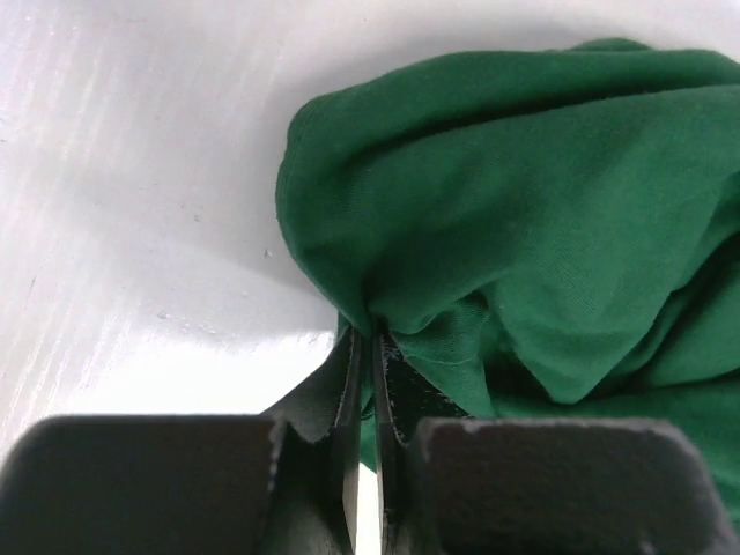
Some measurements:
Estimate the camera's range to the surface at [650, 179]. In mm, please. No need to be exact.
approx. 122 millimeters
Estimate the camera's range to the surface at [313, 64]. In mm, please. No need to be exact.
approx. 121 millimeters
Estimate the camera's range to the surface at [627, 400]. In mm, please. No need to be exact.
approx. 154 millimeters
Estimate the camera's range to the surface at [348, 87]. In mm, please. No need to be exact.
approx. 125 millimeters
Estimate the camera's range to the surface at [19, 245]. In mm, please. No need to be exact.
approx. 121 millimeters
